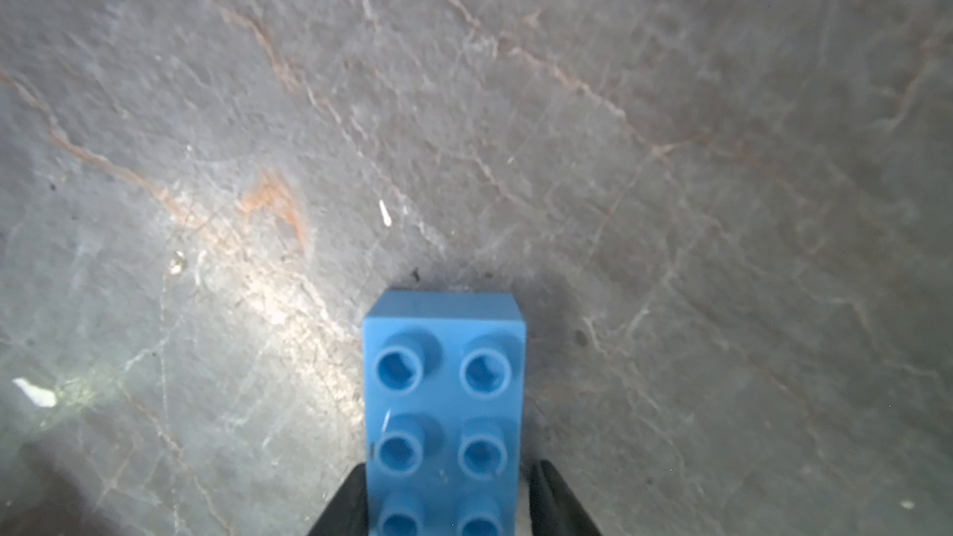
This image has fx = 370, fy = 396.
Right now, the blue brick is 0.04 metres from the gripper tips.
